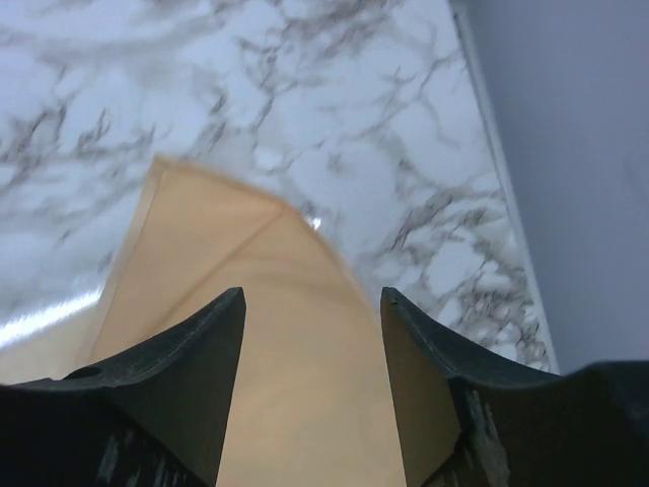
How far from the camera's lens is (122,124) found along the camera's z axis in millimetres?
268

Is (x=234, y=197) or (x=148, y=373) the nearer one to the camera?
(x=148, y=373)

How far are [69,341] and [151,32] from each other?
0.709ft

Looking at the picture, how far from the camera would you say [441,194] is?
33.6 centimetres

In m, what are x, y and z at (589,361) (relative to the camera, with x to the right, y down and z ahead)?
(0.240, 0.106, 0.360)

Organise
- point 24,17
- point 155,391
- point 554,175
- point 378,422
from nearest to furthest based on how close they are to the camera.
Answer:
1. point 155,391
2. point 24,17
3. point 378,422
4. point 554,175

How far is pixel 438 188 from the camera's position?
0.336 metres

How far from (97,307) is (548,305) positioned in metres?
0.390

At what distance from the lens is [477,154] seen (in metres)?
0.347

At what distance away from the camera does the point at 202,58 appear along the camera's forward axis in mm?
283

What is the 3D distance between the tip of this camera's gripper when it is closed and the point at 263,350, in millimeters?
161

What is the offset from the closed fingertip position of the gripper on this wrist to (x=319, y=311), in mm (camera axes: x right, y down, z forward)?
(0, 31, 157)

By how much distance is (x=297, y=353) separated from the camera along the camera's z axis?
0.301 metres

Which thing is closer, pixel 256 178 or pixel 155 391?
pixel 155 391

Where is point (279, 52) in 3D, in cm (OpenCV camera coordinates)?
(-3.6, -14.6, 29.9)

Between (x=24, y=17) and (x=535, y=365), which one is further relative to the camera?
(x=535, y=365)

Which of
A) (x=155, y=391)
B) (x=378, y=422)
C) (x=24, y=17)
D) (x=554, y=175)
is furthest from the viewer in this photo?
(x=554, y=175)

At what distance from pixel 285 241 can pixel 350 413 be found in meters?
0.144

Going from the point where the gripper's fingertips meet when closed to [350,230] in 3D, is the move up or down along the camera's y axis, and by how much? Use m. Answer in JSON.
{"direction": "up", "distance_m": 0.031}

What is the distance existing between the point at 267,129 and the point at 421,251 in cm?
15.7

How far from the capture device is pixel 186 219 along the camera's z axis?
27.9cm

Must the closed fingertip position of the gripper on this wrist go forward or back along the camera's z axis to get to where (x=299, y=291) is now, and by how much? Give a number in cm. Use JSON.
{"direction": "forward", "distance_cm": 15.2}

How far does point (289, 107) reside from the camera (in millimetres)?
301

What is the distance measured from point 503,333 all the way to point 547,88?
21.1 cm

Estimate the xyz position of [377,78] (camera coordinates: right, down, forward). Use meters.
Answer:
(0.041, -0.135, 0.321)

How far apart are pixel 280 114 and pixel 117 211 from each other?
0.135 metres

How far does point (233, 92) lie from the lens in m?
0.289
